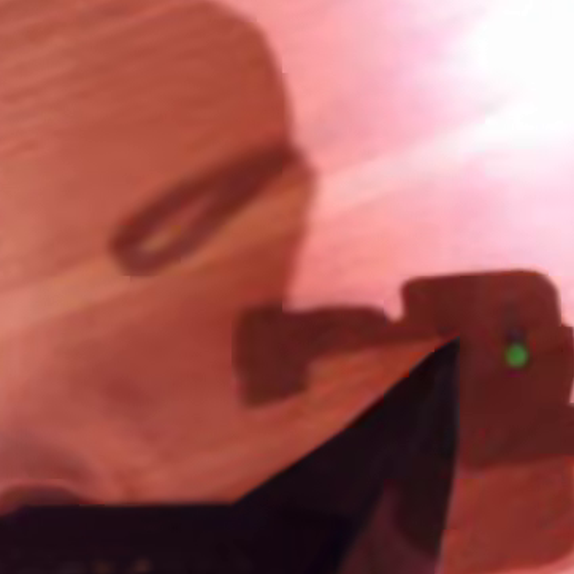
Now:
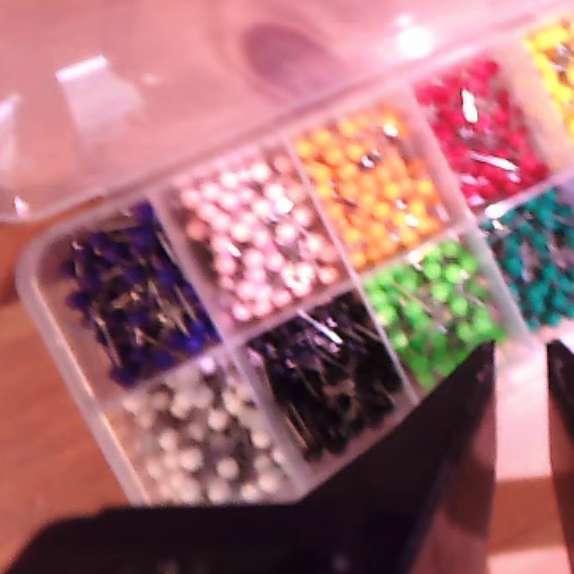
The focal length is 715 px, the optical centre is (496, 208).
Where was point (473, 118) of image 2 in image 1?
out of view
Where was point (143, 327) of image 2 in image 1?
out of view
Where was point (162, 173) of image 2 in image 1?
out of view
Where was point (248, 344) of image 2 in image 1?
out of view
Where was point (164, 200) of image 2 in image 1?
out of view
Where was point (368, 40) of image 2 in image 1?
out of view
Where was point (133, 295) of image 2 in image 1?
out of view
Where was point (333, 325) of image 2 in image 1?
out of view
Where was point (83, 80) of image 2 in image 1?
out of view
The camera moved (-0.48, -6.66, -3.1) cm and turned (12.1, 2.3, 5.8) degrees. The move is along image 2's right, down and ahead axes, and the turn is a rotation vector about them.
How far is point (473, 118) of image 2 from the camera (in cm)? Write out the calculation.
Match in image 1: out of view, so can't triangulate
Depth ≈ 15.0 cm
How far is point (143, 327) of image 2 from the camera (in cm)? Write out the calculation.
Match in image 1: out of view, so can't triangulate
Depth ≈ 13.5 cm
